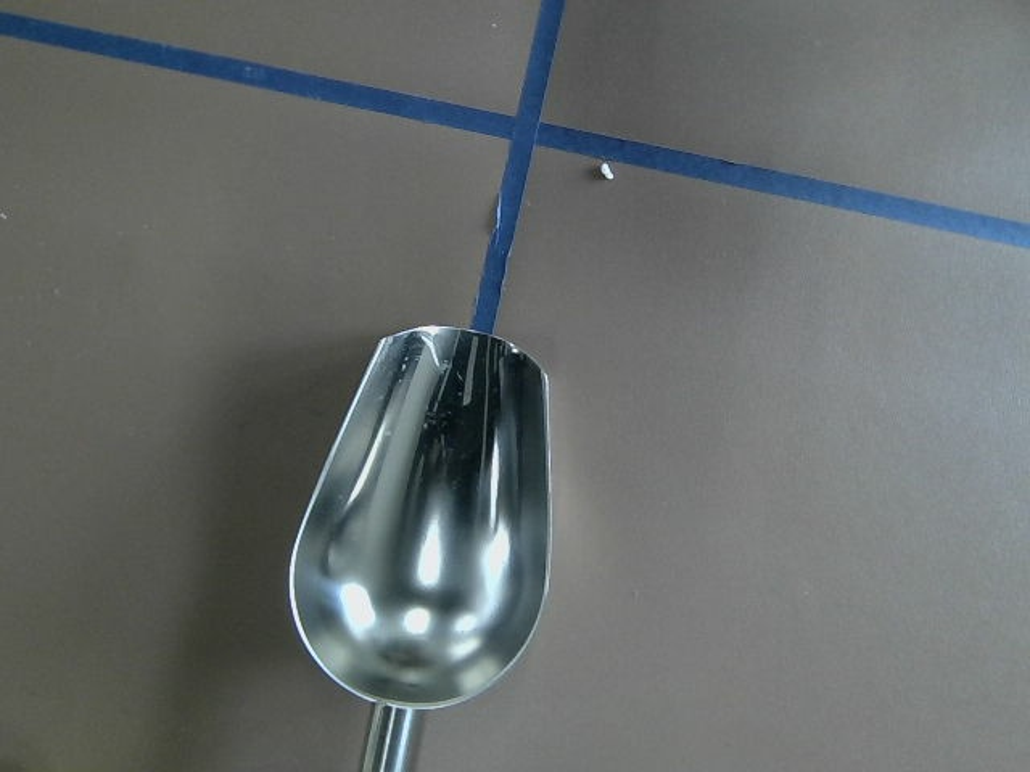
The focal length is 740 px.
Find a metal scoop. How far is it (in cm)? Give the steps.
Location: (424, 546)
Opposite edges: (307, 512), (544, 591)
Size in the image = sqrt((544 - 307)^2 + (591 - 512)^2) = 250 px
Physical size: about 9.7 cm
Depth = focal length * physical size / size in the image = 740 * 9.7 / 250 = 28.7 cm
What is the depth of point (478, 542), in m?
0.300
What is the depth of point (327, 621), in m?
0.287
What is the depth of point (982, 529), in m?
0.323
